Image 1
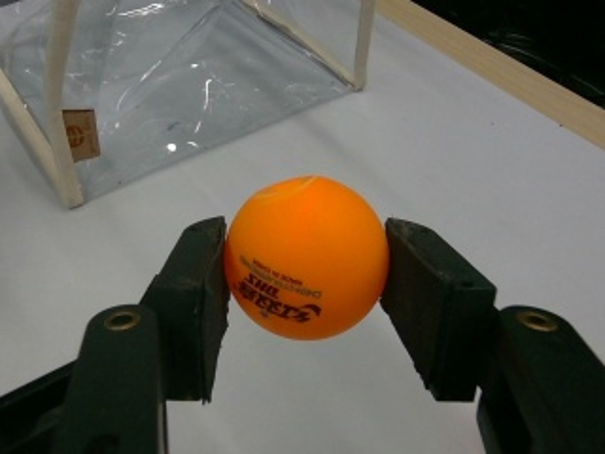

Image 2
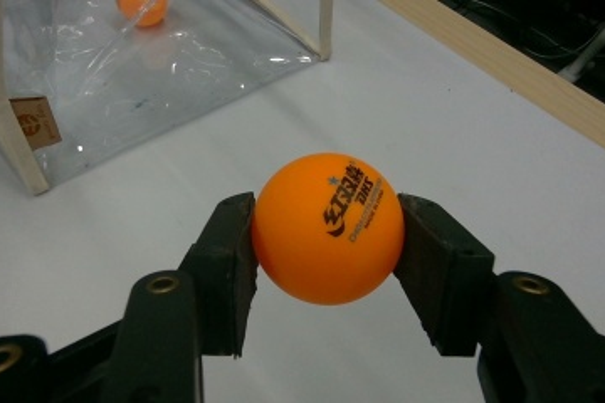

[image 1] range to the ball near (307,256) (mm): 73
